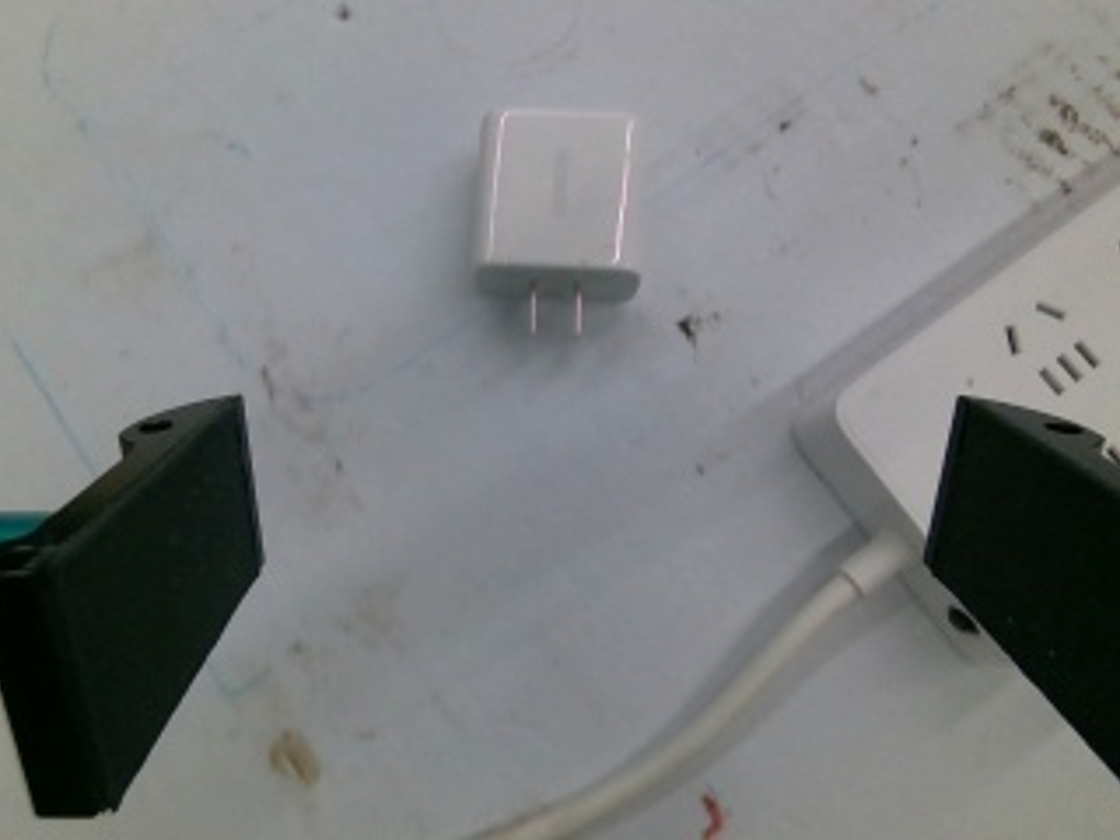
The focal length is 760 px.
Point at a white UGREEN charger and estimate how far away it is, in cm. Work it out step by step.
Pixel: (558, 190)
Opposite edges: (558, 113), (558, 295)
Apparent size = 295 - 113 = 182 px
Physical size: about 5.2 cm
Depth = focal length * physical size / apparent size = 760 * 5.2 / 182 = 21.7 cm
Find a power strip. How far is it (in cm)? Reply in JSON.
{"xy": [1104, 334], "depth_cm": 19.9}
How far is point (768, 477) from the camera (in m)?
0.220
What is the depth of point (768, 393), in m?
0.226
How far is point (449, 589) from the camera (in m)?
0.215
